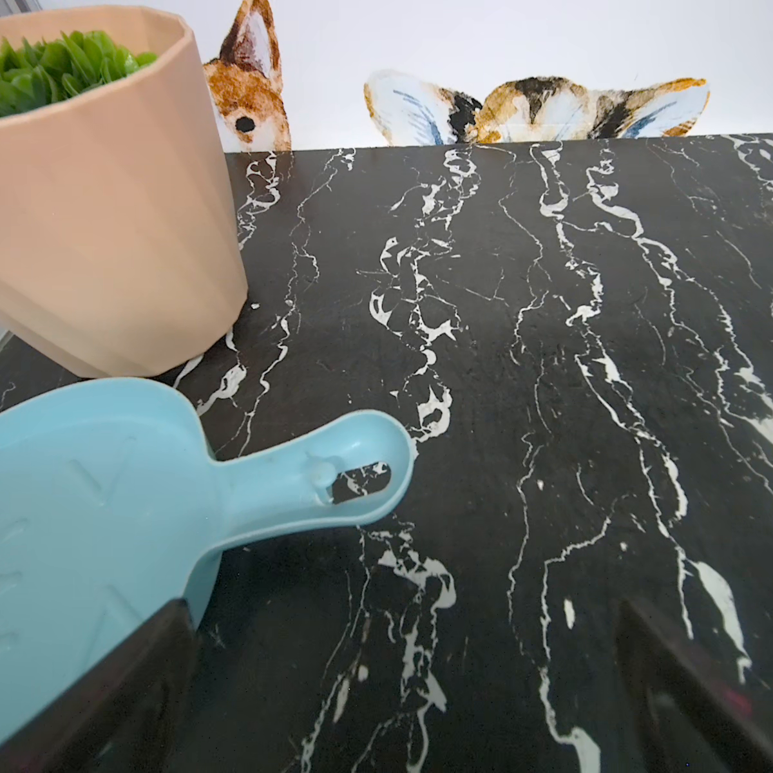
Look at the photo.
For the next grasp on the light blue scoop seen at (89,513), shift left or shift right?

left

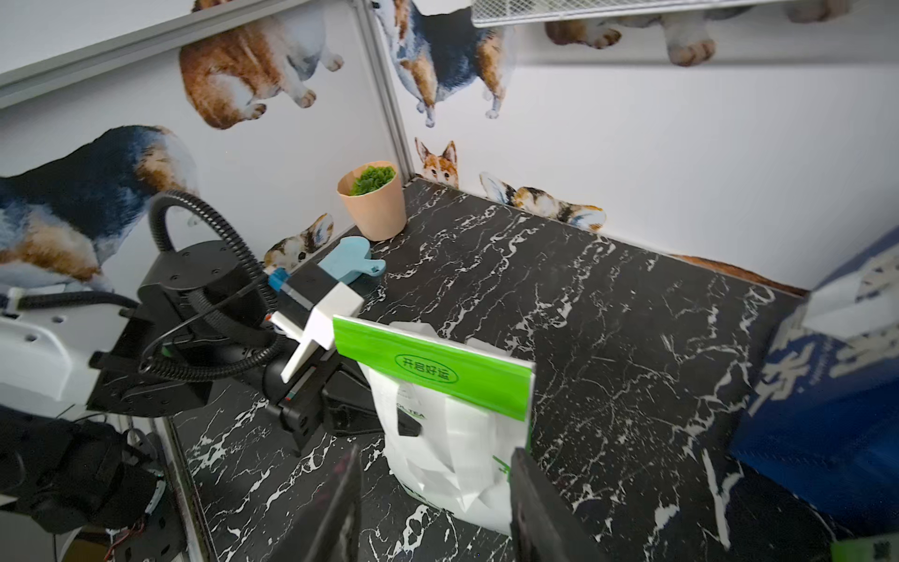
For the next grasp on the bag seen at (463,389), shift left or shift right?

right

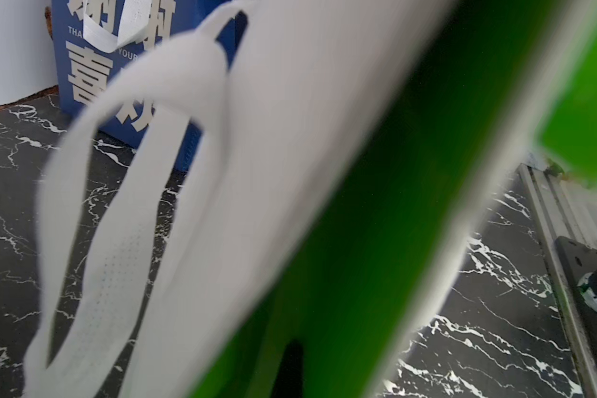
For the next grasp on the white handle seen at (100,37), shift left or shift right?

left

